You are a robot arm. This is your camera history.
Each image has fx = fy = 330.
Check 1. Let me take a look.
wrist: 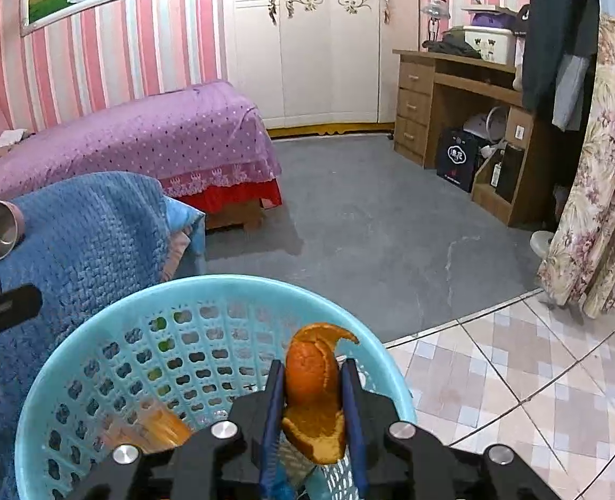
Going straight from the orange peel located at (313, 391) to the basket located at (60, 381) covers 198 mm.
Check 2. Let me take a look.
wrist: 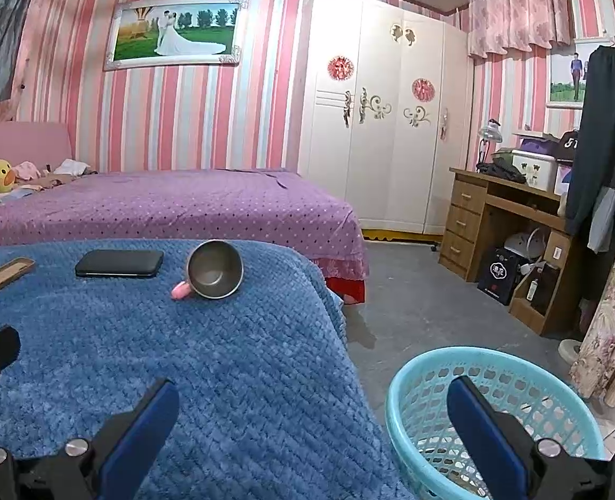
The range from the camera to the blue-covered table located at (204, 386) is 268 mm.
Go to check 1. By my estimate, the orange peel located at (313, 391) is 102 mm from the camera.
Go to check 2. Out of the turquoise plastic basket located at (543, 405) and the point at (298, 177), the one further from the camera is the point at (298, 177).
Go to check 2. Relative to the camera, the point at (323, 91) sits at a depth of 2354 mm.
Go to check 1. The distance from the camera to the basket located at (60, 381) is 172 mm.
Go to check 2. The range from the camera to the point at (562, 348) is 1200 mm.
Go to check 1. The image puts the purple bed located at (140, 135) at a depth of 936 mm.
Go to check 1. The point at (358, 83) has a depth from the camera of 2364 mm.
